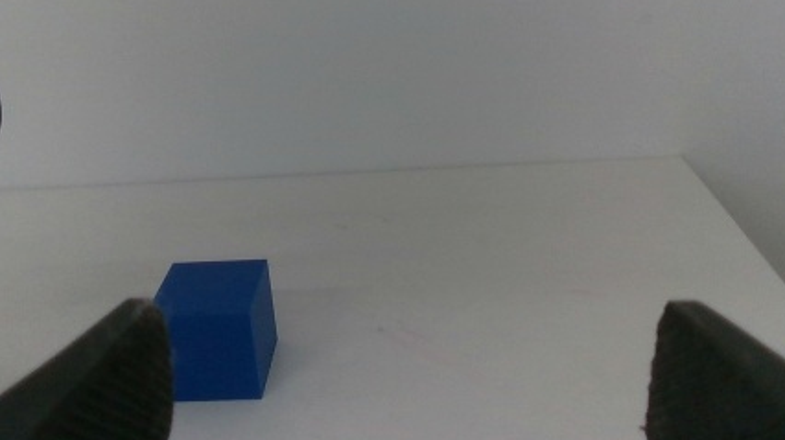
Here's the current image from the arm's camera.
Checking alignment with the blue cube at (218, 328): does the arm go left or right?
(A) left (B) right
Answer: A
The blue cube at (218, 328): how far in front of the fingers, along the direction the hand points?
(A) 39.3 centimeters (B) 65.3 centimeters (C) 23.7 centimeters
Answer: C
